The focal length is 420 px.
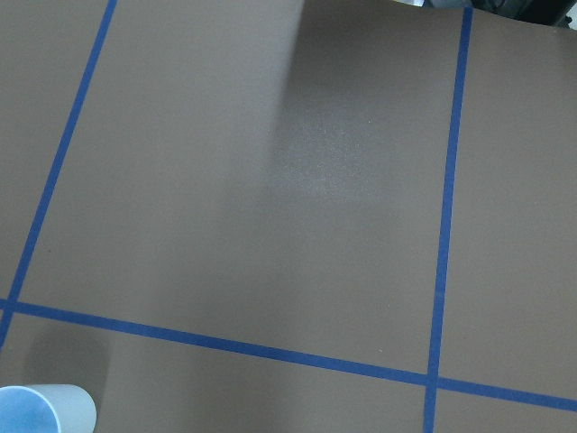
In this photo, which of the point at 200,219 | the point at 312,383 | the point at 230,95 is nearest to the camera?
the point at 312,383

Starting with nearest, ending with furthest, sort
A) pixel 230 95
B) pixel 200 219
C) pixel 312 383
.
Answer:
pixel 312 383
pixel 200 219
pixel 230 95

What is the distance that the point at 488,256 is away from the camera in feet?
1.341

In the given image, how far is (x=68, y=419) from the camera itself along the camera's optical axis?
315 millimetres

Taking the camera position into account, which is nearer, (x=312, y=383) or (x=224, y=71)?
(x=312, y=383)

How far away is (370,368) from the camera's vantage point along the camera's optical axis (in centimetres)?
38.3

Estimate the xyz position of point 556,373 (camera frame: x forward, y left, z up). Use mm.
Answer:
(383, -248, -146)

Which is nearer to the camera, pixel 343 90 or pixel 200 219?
pixel 200 219

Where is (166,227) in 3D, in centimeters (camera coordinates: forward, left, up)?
(41.5, 12.2, -1.3)

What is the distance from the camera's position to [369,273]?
0.404 meters

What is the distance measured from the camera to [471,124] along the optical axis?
44.3cm

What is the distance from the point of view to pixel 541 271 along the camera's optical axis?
15.96 inches

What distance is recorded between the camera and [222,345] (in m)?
0.387

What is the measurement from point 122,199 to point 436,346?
13.32 inches

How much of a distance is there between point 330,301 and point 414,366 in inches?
3.78

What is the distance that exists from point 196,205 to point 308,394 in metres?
0.210

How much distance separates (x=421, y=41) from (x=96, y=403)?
0.498m

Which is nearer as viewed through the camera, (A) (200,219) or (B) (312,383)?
(B) (312,383)

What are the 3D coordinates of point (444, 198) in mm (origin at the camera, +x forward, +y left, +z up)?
(423, -158, 17)

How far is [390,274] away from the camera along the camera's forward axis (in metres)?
0.404

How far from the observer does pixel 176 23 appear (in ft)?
1.551

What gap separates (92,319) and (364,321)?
10.13 inches

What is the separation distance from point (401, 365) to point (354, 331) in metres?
0.052
